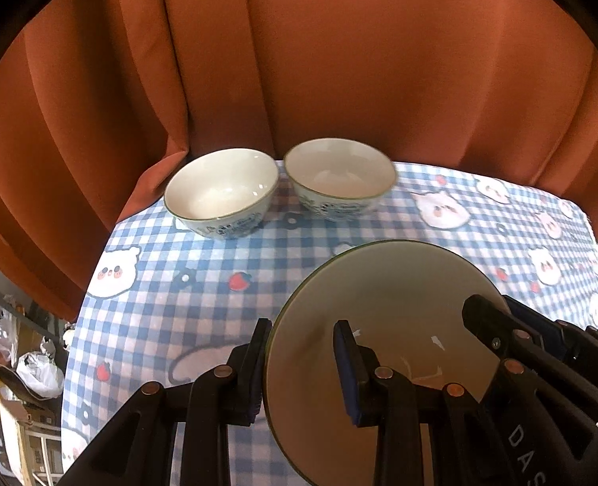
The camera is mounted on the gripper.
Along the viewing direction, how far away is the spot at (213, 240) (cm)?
28 centimeters
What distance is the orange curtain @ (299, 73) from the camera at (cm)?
27 centimeters
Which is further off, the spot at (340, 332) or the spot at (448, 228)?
The spot at (448, 228)
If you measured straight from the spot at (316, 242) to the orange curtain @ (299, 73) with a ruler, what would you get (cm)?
23 centimeters
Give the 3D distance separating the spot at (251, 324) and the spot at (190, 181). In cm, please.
18 centimeters
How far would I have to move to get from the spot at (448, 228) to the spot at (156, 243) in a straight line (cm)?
40 centimeters
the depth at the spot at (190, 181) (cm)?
27 centimeters
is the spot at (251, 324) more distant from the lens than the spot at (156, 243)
Nope
